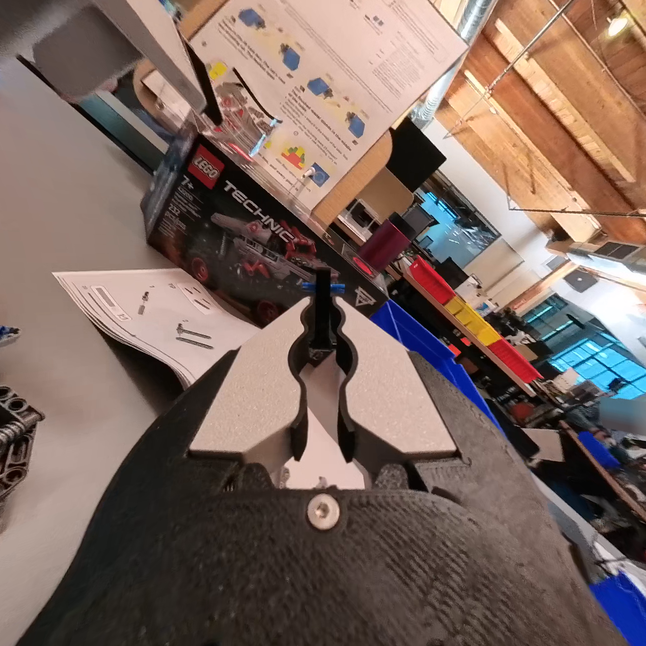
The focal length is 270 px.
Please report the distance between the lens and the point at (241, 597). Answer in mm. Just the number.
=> 40
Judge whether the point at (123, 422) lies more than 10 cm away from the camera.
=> Yep
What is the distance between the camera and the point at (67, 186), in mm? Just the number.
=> 298
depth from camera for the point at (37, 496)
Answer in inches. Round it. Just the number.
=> 5
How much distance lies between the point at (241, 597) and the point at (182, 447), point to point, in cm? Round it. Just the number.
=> 3
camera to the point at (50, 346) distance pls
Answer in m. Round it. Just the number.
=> 0.19
